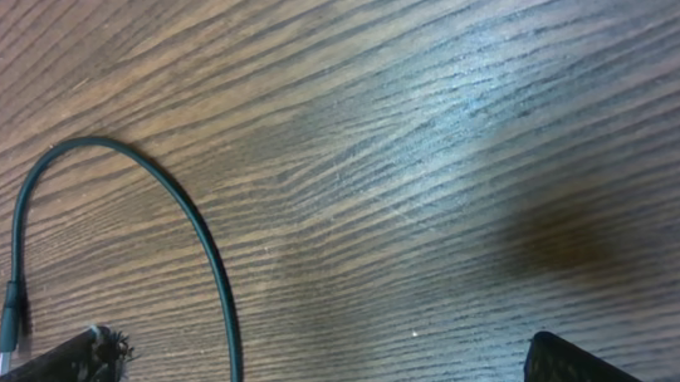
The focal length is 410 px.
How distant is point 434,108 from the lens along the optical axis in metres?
0.132

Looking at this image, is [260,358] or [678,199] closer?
[678,199]

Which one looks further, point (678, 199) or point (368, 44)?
point (368, 44)

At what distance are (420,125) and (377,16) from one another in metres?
0.038

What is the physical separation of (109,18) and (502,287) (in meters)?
0.191

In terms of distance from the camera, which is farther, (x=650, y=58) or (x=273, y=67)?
(x=273, y=67)

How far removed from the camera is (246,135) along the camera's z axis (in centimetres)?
15.7

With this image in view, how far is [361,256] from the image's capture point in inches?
5.72

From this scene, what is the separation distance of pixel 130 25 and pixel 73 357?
14.7 centimetres

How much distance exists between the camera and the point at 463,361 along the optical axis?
13.6 cm

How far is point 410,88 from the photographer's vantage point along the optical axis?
134 millimetres

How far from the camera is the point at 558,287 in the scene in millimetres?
124

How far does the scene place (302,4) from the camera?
0.144 m

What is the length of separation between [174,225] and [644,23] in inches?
6.94

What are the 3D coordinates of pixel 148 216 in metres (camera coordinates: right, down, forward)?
(-0.086, 0.012, 0.180)

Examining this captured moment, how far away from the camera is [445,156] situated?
13.2cm

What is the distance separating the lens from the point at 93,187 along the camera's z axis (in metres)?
0.190

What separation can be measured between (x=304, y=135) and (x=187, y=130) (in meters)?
0.053

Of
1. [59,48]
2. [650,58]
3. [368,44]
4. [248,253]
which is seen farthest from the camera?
[59,48]

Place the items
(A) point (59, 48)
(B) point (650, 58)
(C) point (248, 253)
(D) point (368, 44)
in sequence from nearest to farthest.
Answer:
(B) point (650, 58)
(D) point (368, 44)
(C) point (248, 253)
(A) point (59, 48)

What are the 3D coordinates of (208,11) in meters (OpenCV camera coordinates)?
(-0.051, -0.070, 0.158)

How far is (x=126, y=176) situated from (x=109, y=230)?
29 mm

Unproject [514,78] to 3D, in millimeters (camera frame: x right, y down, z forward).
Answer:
(52, -33, 123)
